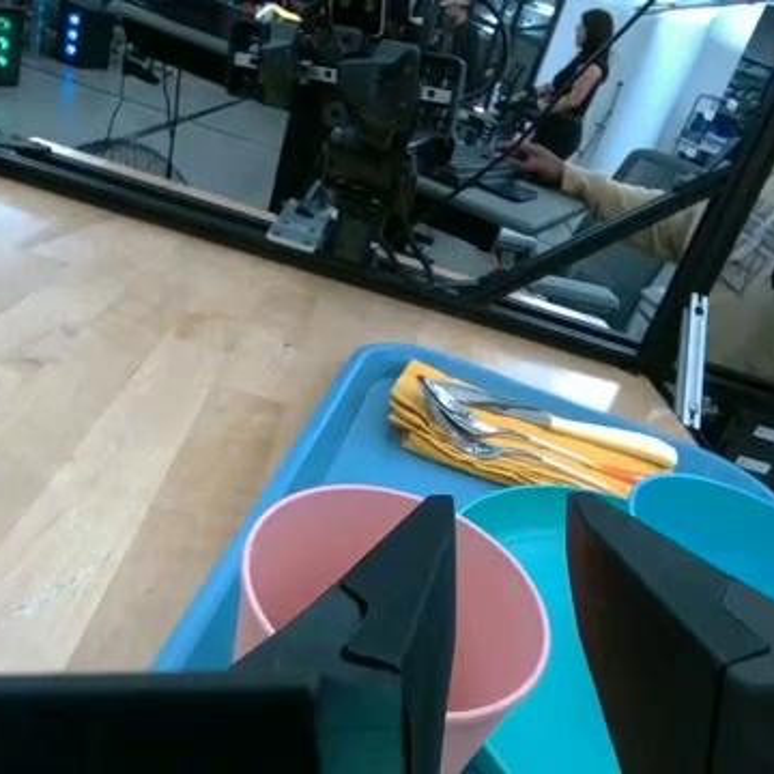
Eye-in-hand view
Work out how far left or right the pale handle seen at x=618, y=439 is from the claw. I need it in cm. No need to be exact. Tell me briefly. -> Something like 12 centimetres to the right.
how far forward must the claw go to be level with the pale handle seen at x=618, y=439
I need it in cm. No need to be exact. Tell me briefly. -> Approx. 38 centimetres.
